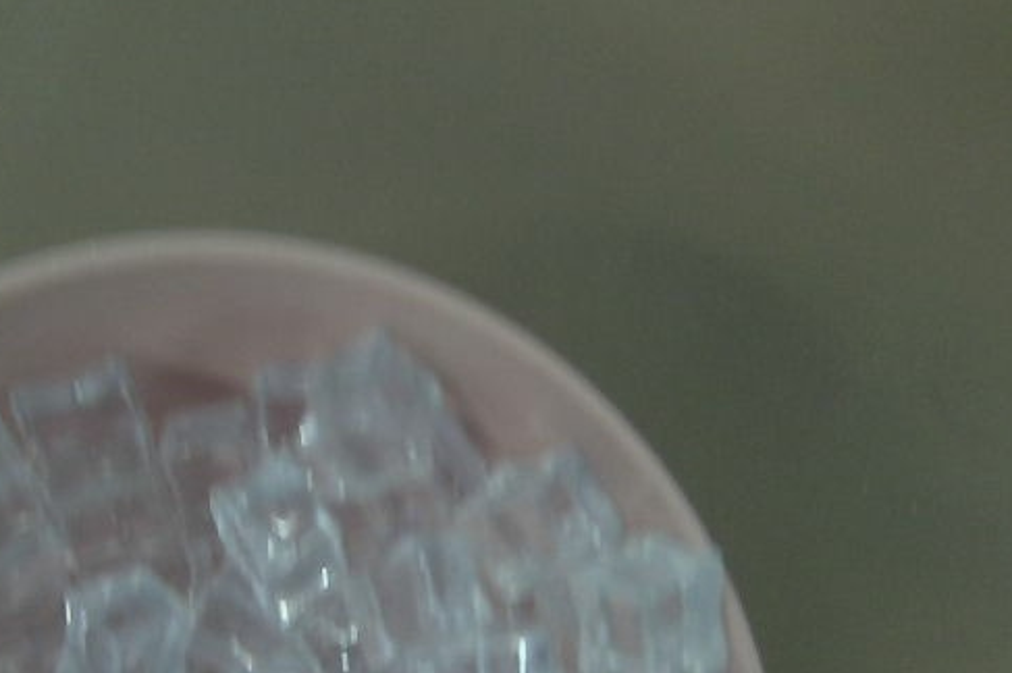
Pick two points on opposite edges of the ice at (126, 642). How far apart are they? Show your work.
Physical span ≈ 2.5 cm
Edge pixels: (67, 635), (186, 650)
Span in pixels = √((186 − 67)² + (650 − 635)²) = 120 px
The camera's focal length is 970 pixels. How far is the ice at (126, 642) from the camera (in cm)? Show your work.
Depth = focal length × physical span ÷ span in pixels = 970 × 2.5 ÷ 120 = 20.2 cm
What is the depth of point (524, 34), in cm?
30.1
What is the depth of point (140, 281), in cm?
17.5
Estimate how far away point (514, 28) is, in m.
0.301
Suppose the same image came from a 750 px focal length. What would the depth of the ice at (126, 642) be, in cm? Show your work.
Depth = focal length × physical span ÷ span in pixels = 750 × 2.5 ÷ 120 = 15.6 cm
